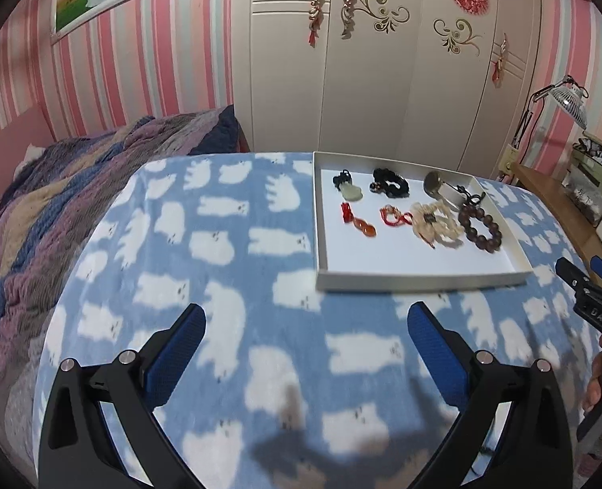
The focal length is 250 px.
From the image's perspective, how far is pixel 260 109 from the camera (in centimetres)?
97.1

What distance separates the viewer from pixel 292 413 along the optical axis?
0.17 m

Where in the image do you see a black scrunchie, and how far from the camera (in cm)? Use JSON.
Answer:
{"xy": [391, 183], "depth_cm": 39.4}

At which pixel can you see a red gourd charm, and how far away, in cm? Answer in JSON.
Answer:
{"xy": [361, 224], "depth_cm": 31.3}

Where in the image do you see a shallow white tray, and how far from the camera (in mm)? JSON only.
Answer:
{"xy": [421, 280], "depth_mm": 238}

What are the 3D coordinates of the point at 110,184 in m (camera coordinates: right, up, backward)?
(-0.745, 0.227, -0.730)

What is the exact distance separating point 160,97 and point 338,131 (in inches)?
53.02

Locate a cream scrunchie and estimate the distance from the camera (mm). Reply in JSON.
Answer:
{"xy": [435, 224], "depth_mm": 303}

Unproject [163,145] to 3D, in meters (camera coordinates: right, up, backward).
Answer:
(-0.617, 0.439, -0.917)

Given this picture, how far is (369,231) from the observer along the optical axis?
308 millimetres

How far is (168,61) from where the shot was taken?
3.769ft

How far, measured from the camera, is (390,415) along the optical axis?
0.17m

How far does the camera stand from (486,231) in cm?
33.4

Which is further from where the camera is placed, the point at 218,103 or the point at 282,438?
the point at 218,103

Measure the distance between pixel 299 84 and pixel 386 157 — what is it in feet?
1.85

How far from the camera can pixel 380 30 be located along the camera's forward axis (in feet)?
2.23

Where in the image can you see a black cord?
[343,178]

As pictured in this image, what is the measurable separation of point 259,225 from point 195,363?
0.18 metres

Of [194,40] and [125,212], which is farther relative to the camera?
[194,40]

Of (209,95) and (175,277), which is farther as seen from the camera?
(209,95)

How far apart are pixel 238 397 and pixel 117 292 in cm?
18.5

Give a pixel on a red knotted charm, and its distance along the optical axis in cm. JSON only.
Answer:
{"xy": [393, 216], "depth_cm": 33.9}

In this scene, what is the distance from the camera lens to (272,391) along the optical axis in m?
0.18
